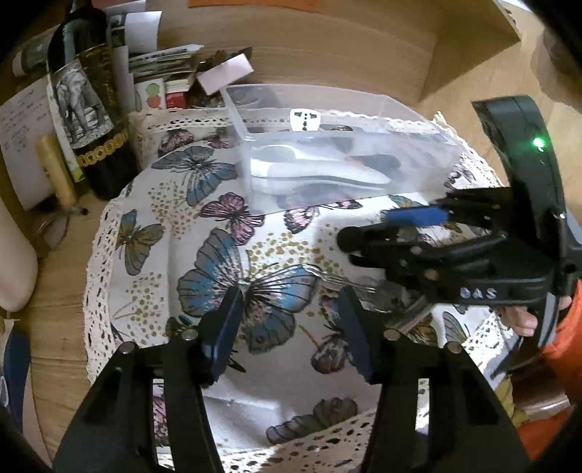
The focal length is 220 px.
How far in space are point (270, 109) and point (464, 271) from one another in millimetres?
291

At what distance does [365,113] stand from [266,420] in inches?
16.49

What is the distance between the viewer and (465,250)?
98 millimetres

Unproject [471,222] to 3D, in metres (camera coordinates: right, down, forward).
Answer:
(0.149, -0.010, 0.140)

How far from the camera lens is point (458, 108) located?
0.327m

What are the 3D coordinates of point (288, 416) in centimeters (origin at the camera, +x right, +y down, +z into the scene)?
(-0.1, 9.8, 9.1)

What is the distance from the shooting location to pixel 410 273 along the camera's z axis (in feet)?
0.382

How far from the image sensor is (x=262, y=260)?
0.505ft

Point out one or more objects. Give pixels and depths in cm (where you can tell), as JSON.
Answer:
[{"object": "dark wine bottle", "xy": [87, 102]}, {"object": "white plug adapter", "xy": [305, 120], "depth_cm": 24.4}, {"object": "butterfly cloth", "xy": [174, 203], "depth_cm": 17.9}, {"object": "metal fork", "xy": [343, 281]}, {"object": "clear plastic bin", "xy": [418, 145]}, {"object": "wooden box wall", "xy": [469, 47]}]

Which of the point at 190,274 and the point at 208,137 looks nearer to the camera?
the point at 190,274

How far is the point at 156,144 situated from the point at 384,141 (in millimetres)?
253

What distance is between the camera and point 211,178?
20.1cm

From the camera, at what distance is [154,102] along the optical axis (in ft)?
0.632

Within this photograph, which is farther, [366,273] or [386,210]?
[386,210]

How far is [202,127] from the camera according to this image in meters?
0.241

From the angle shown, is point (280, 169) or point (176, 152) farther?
point (176, 152)

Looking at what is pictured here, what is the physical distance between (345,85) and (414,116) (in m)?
0.188

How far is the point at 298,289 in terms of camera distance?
0.475 ft
